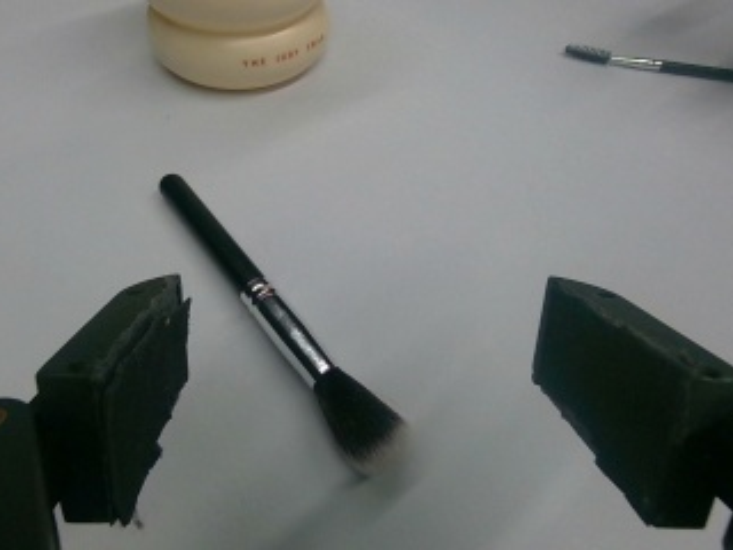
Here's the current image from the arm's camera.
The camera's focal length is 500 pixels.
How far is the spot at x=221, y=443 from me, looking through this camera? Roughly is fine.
Close to 6 inches.
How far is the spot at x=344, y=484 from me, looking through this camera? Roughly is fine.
Close to 6 inches.
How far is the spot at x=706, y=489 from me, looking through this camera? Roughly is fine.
Close to 3 inches.
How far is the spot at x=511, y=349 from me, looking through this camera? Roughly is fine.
Close to 7 inches.
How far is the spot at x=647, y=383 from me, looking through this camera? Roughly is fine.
Close to 3 inches.
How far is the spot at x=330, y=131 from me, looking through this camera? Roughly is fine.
Close to 10 inches.
